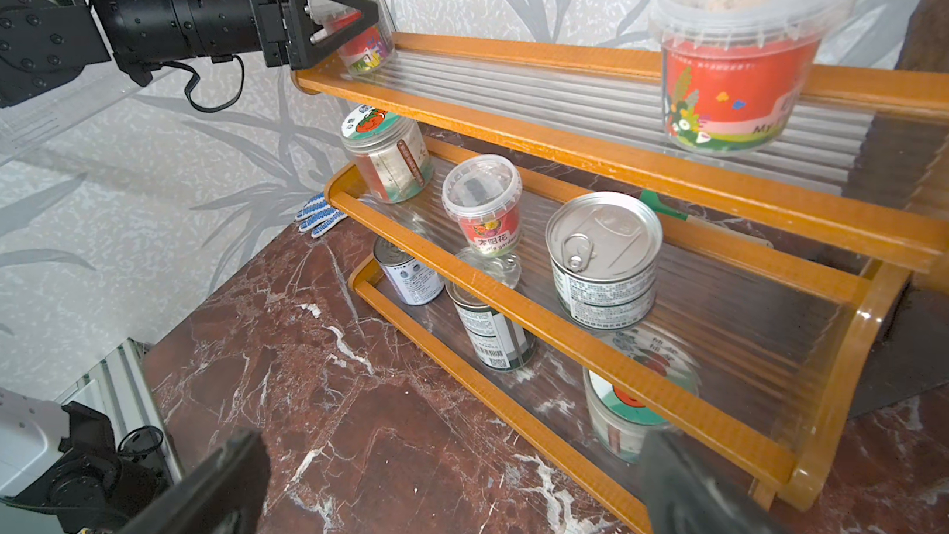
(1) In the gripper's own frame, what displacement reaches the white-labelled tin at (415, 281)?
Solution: 0.049 m to the left / 0.199 m down / 0.356 m forward.
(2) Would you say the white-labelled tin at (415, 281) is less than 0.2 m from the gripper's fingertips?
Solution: No.
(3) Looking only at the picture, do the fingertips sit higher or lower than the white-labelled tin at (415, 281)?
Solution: Lower.
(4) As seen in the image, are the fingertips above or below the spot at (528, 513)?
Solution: Above.
